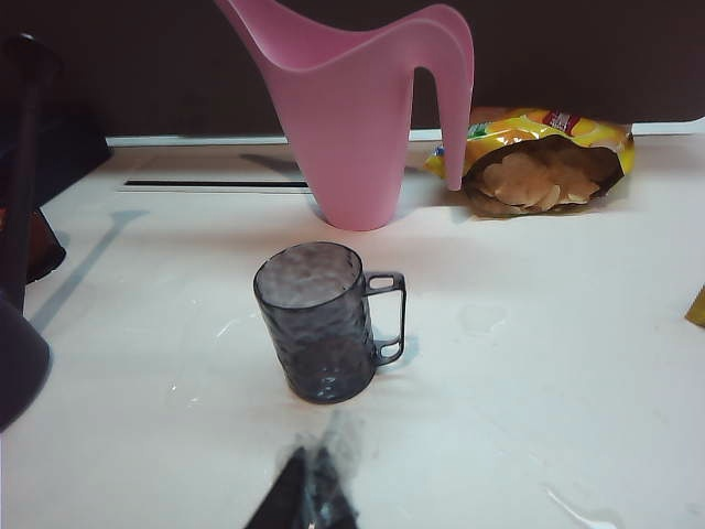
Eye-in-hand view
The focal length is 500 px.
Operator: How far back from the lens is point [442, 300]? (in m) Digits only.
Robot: 0.449
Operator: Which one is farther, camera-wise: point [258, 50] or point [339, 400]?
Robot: point [258, 50]
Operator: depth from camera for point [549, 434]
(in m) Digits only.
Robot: 0.329
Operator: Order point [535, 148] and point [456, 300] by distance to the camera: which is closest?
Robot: point [456, 300]
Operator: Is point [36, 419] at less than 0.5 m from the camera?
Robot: Yes
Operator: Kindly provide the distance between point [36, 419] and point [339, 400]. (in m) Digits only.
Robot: 0.248
